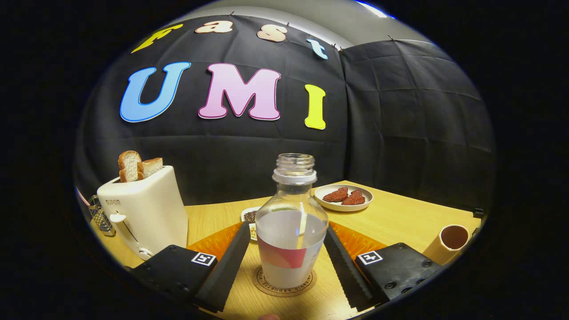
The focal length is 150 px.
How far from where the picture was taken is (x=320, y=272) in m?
0.168

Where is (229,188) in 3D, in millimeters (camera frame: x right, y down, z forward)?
(-228, 100, 522)

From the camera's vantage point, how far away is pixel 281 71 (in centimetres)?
59.3

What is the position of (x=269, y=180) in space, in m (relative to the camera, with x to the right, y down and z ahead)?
(-0.085, 0.074, 0.631)

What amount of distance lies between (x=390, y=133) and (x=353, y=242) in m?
0.984

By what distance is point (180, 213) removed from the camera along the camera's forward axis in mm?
216

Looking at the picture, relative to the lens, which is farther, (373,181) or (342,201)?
(373,181)

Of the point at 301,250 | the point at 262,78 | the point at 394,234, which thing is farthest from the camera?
the point at 262,78

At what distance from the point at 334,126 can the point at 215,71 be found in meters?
0.778

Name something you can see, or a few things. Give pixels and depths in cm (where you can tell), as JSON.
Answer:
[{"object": "orange mat", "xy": [218, 242], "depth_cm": 9.4}, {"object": "round coaster", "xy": [285, 291]}, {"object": "plate", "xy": [343, 198], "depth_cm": 46.0}, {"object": "small dish", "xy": [250, 216], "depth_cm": 34.1}, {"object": "white toaster", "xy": [142, 209]}, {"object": "tan cup", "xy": [447, 243]}]

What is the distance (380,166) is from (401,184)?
212 millimetres

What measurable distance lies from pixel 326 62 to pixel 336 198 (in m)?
1.096

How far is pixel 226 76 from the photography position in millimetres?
441

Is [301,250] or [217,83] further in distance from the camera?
[217,83]

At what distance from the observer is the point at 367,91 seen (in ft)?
2.792

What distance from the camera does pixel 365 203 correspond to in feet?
1.240

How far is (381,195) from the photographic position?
0.493 meters

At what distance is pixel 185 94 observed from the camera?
1.186ft
